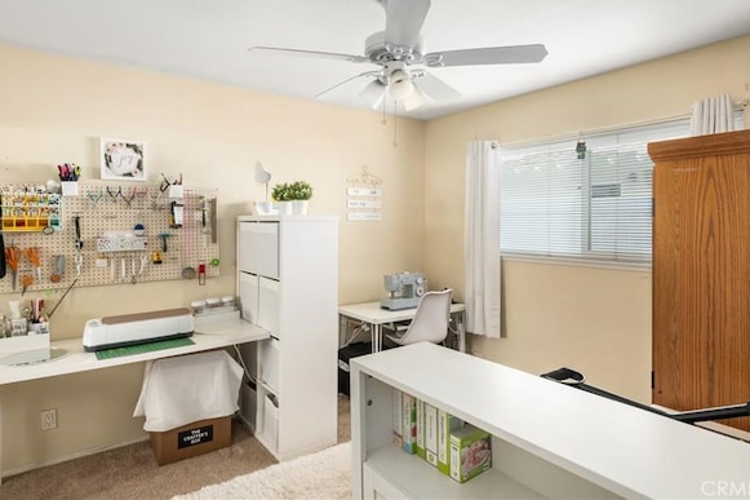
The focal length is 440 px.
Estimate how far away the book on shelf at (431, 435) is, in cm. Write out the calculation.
Edges: (431, 405), (431, 464)
Real size ≈ 18.4 cm
Size in the image = 464 − 405 = 59 px
Depth = focal length × real size / size in the image = 440 × 18.4 / 59 = 137.2 cm
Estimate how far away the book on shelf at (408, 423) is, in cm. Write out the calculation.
Edges: (409, 395), (409, 453)
Real size ≈ 19.2 cm
Size in the image = 453 − 395 = 58 px
Depth = focal length × real size / size in the image = 440 × 19.2 / 58 = 145.7 cm
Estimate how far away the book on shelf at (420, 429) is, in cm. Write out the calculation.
Edges: (420, 400), (420, 457)
Real size ≈ 18.3 cm
Size in the image = 457 − 400 = 57 px
Depth = focal length × real size / size in the image = 440 × 18.3 / 57 = 141.3 cm
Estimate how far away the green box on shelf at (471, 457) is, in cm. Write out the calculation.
Edges: (465, 424), (465, 482)
Real size ≈ 17.1 cm
Size in the image = 482 − 424 = 58 px
Depth = focal length × real size / size in the image = 440 × 17.1 / 58 = 129.7 cm
